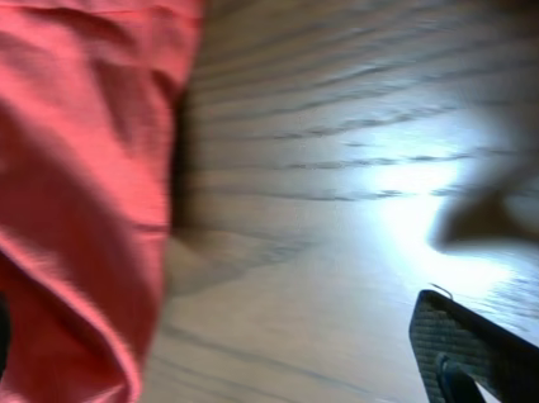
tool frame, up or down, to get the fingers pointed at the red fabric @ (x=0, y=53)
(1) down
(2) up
2
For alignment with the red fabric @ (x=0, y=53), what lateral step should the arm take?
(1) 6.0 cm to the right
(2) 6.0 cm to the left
2
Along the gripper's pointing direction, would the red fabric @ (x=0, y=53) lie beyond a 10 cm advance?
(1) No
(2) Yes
1
